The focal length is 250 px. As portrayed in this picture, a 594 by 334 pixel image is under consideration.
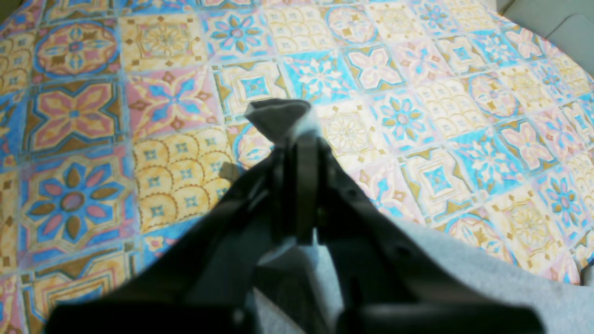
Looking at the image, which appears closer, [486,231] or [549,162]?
[486,231]

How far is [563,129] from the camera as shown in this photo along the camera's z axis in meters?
0.383

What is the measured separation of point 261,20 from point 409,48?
232 millimetres

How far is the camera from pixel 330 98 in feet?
1.055

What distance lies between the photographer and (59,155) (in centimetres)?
22.9

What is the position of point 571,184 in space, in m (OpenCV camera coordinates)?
(0.365, 0.021, 0.336)

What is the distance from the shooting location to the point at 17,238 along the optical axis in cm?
19.6

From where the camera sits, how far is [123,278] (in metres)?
0.198

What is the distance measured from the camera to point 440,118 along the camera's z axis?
1.130 feet

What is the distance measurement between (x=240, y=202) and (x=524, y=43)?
0.640m

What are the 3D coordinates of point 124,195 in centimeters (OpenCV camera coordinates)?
(-16.0, 2.3, 22.4)

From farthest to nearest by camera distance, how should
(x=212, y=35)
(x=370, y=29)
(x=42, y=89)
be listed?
1. (x=370, y=29)
2. (x=212, y=35)
3. (x=42, y=89)

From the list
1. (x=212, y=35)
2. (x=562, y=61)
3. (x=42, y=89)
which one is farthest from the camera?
(x=562, y=61)

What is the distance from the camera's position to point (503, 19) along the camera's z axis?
0.496m

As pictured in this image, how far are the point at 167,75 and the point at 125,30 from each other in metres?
0.088

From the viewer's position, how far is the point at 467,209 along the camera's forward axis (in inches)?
11.35

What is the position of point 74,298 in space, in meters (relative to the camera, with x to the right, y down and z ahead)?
(-0.172, 0.097, 0.187)

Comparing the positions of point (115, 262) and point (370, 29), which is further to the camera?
point (370, 29)

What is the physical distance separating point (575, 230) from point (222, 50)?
0.494 meters

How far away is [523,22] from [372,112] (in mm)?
458

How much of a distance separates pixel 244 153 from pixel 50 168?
6.76 inches

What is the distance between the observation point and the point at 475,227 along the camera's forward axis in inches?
11.02

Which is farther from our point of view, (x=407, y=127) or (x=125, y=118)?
(x=407, y=127)
